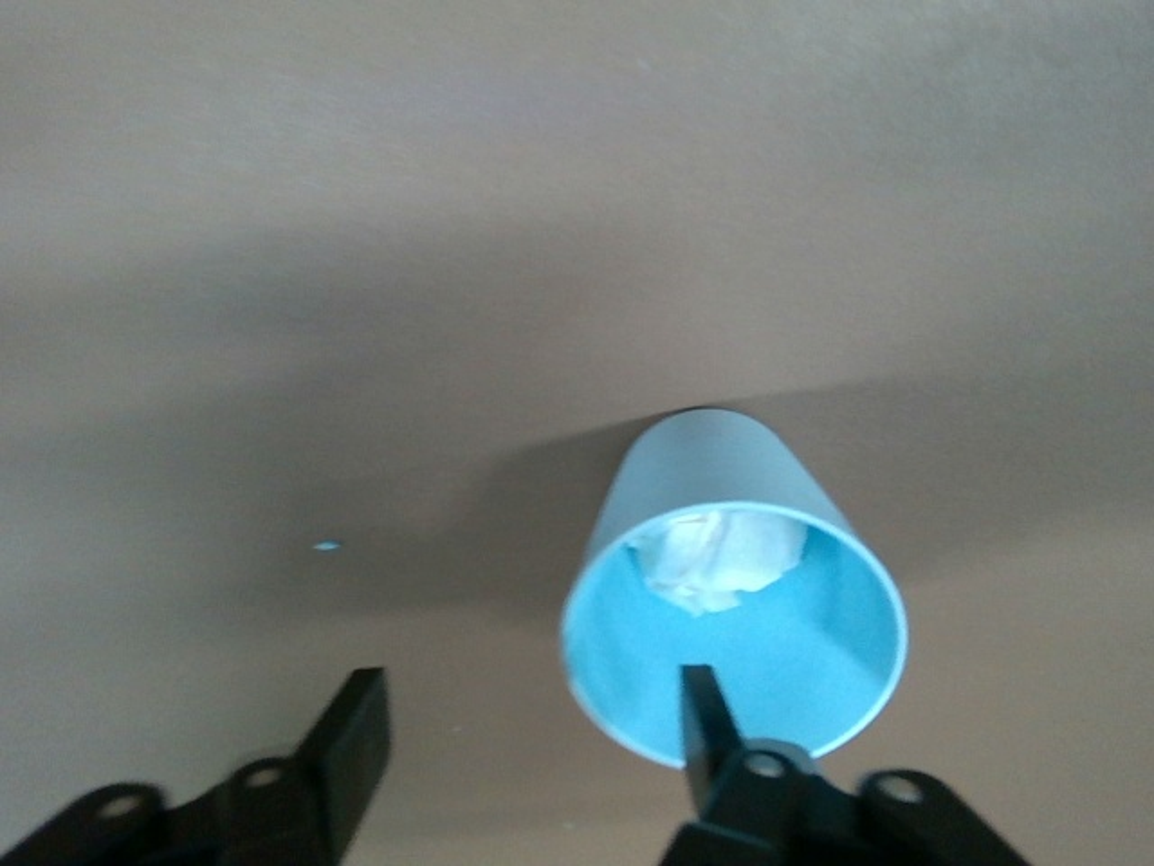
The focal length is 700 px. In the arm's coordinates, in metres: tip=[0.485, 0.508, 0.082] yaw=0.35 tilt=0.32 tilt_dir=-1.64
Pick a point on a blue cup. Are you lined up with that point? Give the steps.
Blue cup: pixel (729, 596)
Spot straight below the gripper: (578, 516)
Offset right in the picture ≈ 0.049 m
Offset up in the picture ≈ -0.011 m
Picture right, in the arm's axes = (cos(yaw), sin(yaw)) = (cos(0.35), sin(0.35)) = (0.939, 0.343)
Picture up, in the arm's axes = (-sin(yaw), cos(yaw)) = (-0.343, 0.939)
Move = offset right · picture right + offset up · picture up = 0.049 · (0.939, 0.343) + (-0.011) · (-0.343, 0.939) = (0.050, 0.006) m
Target = tip + move = (0.485, 0.508) + (0.050, 0.006) = (0.535, 0.514) m
Length of the move = √(0.050² + 0.006²) = 0.050 m
Lined up (within 0.02 m)? 0.050 ≥ 0.02, so no
